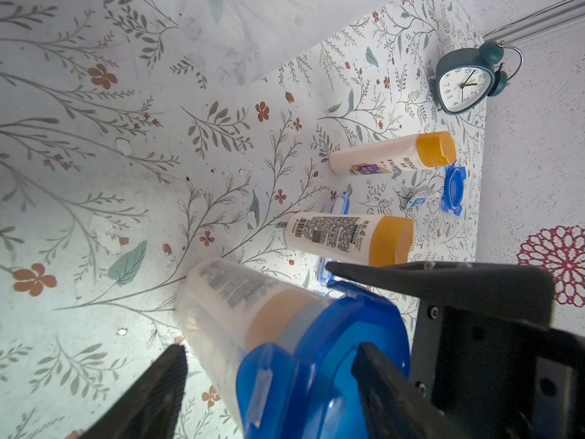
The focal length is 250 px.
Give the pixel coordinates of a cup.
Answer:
(208, 311)

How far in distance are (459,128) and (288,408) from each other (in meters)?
0.594

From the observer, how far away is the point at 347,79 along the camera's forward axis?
295 millimetres

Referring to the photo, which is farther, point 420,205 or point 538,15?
point 538,15

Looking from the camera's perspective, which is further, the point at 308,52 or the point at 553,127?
the point at 553,127

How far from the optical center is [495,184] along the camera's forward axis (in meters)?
0.704

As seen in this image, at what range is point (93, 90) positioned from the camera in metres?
0.147

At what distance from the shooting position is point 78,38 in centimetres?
14.1

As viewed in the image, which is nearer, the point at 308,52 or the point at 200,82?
the point at 200,82

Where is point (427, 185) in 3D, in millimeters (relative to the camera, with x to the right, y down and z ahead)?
(231, -56, 440)

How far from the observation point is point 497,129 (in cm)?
70.2

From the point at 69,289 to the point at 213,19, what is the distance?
0.693ft

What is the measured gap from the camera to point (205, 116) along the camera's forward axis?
192 mm

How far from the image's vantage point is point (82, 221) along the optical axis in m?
0.149

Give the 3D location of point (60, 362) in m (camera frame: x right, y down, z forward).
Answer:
(-0.148, 0.085, 0.146)

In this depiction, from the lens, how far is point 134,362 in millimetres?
172

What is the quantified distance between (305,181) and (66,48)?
8.01 inches

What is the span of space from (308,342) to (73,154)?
0.171 metres
